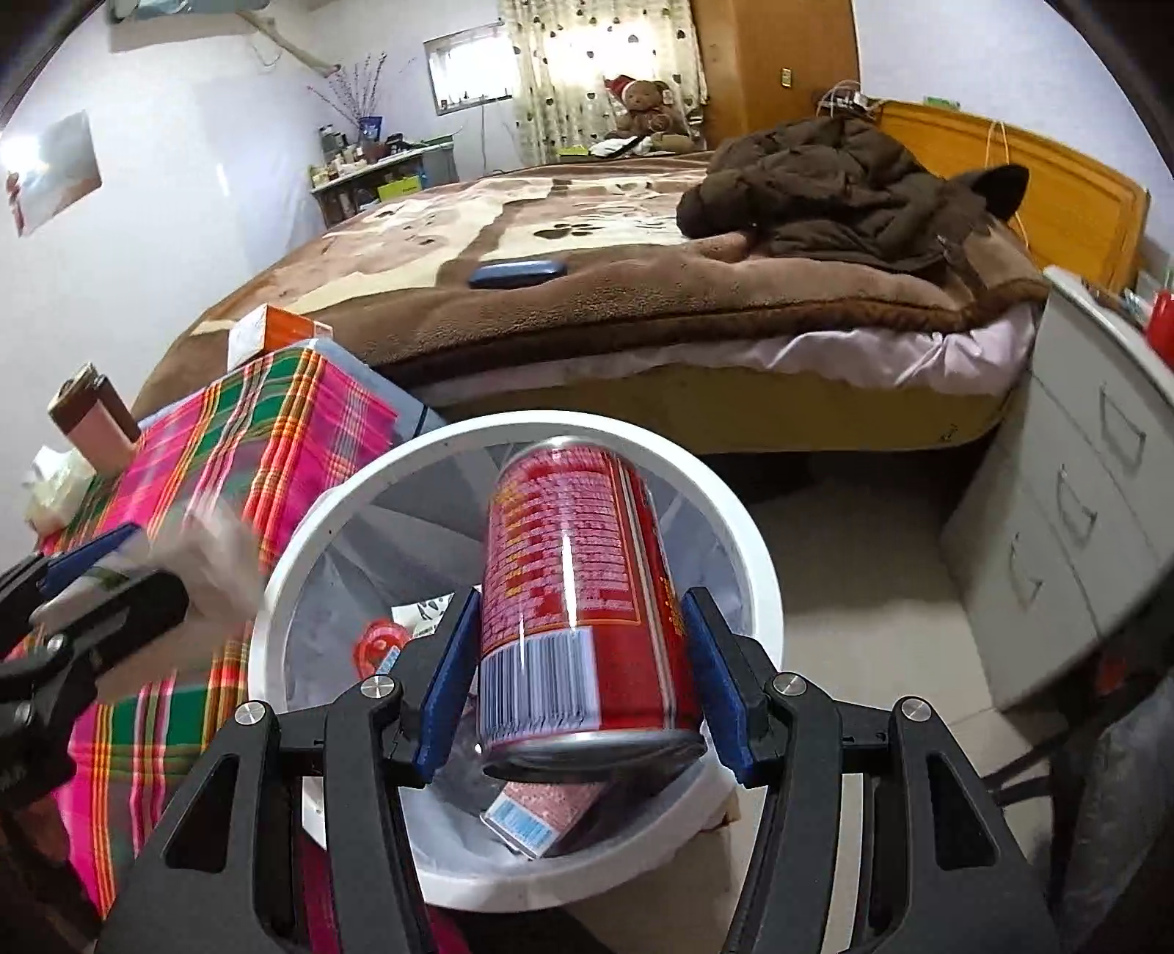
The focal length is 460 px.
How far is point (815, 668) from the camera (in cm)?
58.5
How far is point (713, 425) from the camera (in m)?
0.555
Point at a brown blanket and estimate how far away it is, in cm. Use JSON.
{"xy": [385, 276], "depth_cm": 71.1}
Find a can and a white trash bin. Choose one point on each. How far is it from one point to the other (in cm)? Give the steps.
Can: at (585, 684), depth ≈ 8.0 cm
White trash bin: at (397, 534), depth ≈ 26.0 cm
Gap across the image ≈ 11.0 cm
Depth gap = 26.0 − 8.0 = 18.0 cm
Total distance = √(gap across the image² + depth gap²) = √(11.0² + 18.0²) = 21.1 cm
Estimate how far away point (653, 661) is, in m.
0.087
